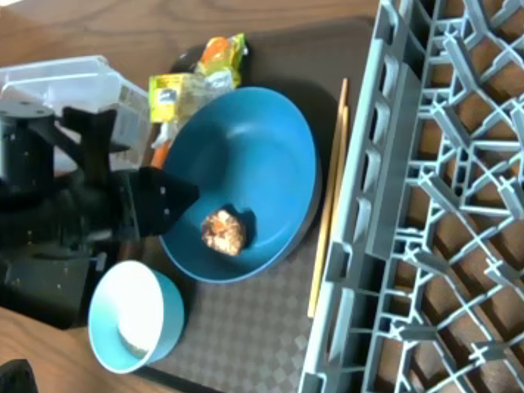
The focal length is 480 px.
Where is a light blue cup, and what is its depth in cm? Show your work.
Location: (137, 293)
Opposite edges: (109, 370), (158, 272)
Apparent span = √((158 − 109)² + (370 − 272)²) = 110 px
Actual span ≈ 12.6 cm
Depth = focal length × actual span ÷ apparent span = 480 × 12.6 ÷ 110 = 55.0 cm
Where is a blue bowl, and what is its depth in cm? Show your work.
Location: (242, 153)
Opposite edges: (238, 280), (245, 88)
Apparent span = √((245 − 238)² + (280 − 88)²) = 192 px
Actual span ≈ 19.8 cm
Depth = focal length × actual span ÷ apparent span = 480 × 19.8 ÷ 192 = 49.5 cm
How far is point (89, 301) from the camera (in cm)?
61.9
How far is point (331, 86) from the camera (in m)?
0.50
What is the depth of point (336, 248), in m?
0.35
